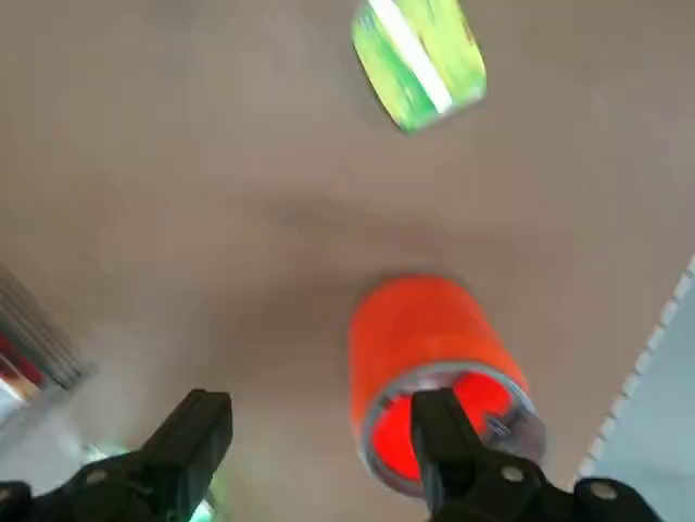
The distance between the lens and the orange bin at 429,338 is 15.6in.
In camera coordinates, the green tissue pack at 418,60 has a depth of 16.9in.
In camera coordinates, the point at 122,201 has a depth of 20.6in.
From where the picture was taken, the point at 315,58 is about 18.6in away.
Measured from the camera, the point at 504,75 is 18.8in away.
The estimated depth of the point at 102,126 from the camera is 19.5in.
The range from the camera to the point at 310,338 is 22.9in.
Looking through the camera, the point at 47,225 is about 21.0in away.
